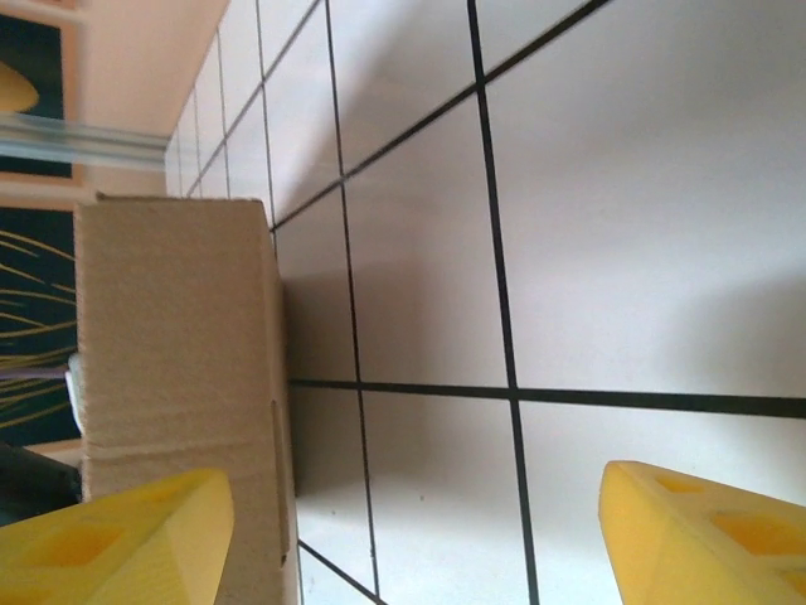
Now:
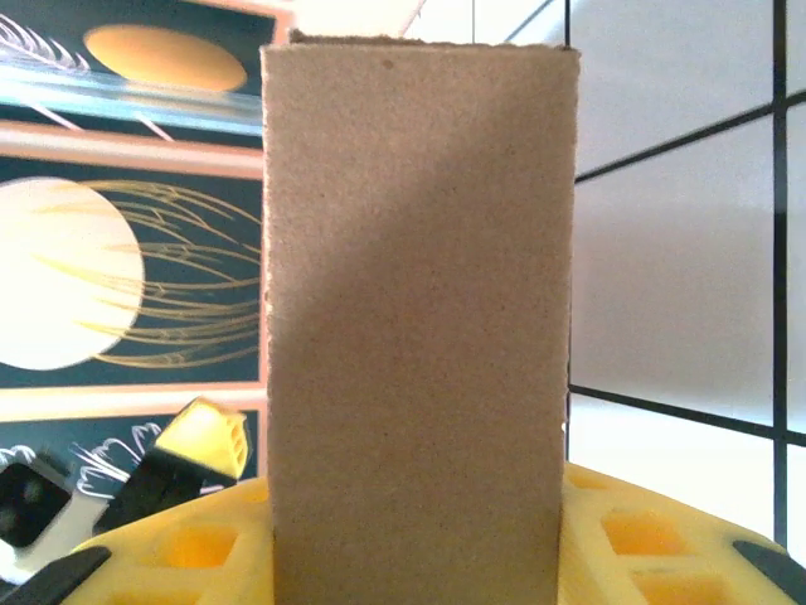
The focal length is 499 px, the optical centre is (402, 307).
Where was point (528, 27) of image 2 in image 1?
[302, 36]
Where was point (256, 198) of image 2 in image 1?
[65, 233]
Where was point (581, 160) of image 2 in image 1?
[349, 159]
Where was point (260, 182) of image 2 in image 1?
[68, 215]
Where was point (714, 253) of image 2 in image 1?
[450, 232]
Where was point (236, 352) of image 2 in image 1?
[48, 409]
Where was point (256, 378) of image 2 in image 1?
[77, 435]
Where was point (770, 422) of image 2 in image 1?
[503, 387]
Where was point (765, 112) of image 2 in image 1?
[470, 96]
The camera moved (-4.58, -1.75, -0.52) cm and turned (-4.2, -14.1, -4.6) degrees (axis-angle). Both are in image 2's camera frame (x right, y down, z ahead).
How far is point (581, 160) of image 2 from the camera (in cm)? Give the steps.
In image 1: (349, 159)
Lens distortion: small
With the camera's turn undone = (349, 159) rotated by (4.2, 14.1, 4.6) degrees = (487, 118)
Shift in x = 487 − 581 = -94 px
Pixels from centre = 487 − 402 = 85 px
Depth = (focal length × move right − pixels from centre × move ahead) ÷ shift = (499 × (-4.58) − 85 × (-0.52)) ÷ (-94) = (-2285.42 − (-44.2)) ÷ (-94) = -2241.22 ÷ (-94) = 23.8 cm
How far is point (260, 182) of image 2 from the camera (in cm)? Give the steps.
In image 1: (68, 215)
Lens distortion: small
With the camera's turn undone = (68, 215) rotated by (4.2, 14.1, 4.6) degrees = (228, 170)
Shift in x = 228 − 260 = -32 px
Pixels from centre = 228 − 402 = -174 px
Depth = (focal length × move right − pixels from centre × move ahead) ÷ shift = (499 × (-4.58) − (-174) × (-0.52)) ÷ (-32) = (-2285.42 − 90.48) ÷ (-32) = -2375.9 ÷ (-32) = 74.2 cm
